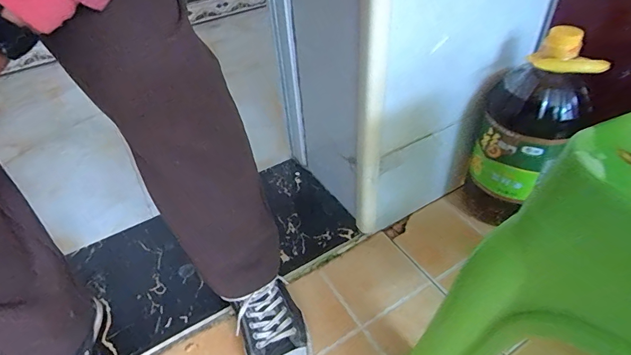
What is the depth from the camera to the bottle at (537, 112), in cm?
66.7
